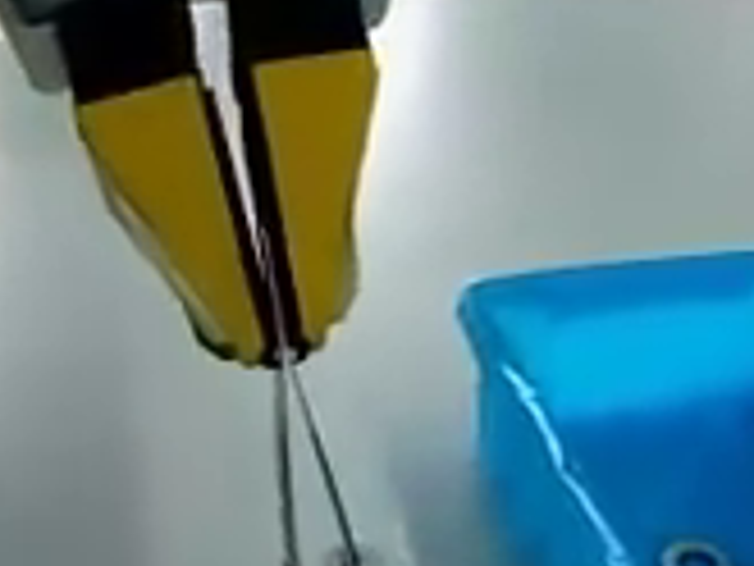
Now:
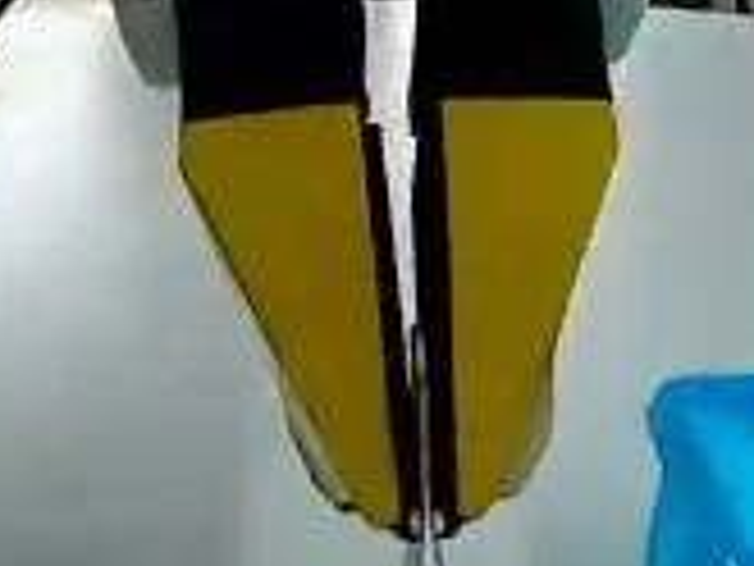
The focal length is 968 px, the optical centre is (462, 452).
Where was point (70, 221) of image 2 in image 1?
out of view
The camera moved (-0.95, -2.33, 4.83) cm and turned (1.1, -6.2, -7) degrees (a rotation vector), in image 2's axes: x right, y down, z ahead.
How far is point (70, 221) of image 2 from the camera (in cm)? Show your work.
Match in image 1: out of view, so can't triangulate
Depth ≈ 38.7 cm
